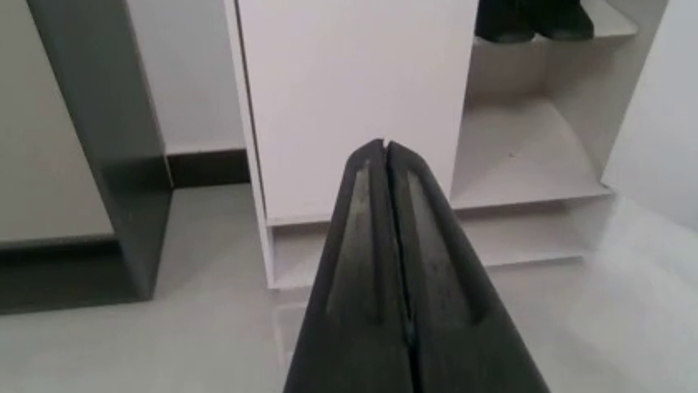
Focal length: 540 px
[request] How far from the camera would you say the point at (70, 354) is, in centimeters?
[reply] Somewhere near 74.1 centimeters.
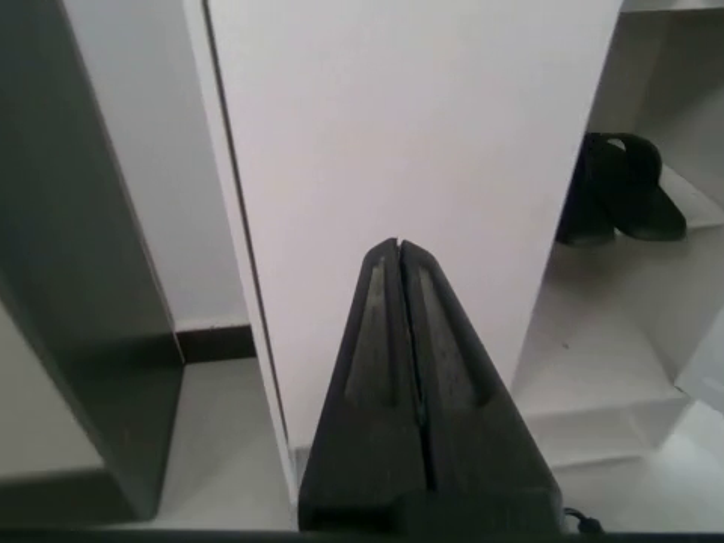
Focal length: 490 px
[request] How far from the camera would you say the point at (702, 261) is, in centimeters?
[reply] Somewhere near 56.9 centimeters.
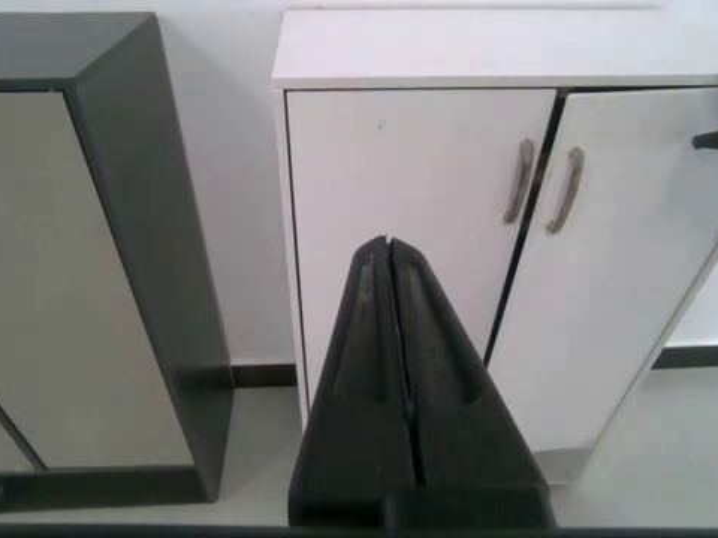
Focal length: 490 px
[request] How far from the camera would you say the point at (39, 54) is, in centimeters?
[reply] Somewhere near 48.1 centimeters.
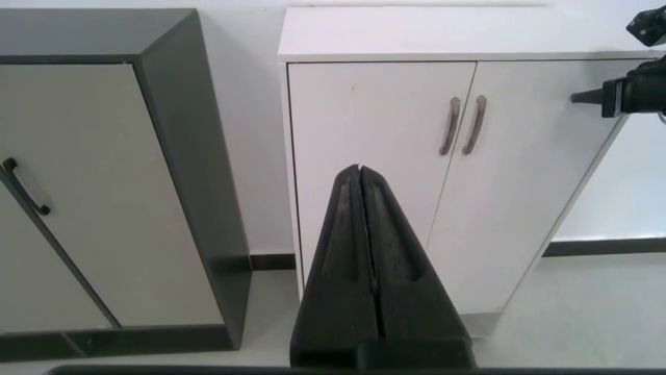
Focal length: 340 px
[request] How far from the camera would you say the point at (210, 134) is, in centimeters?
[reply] Somewhere near 71.4 centimeters.
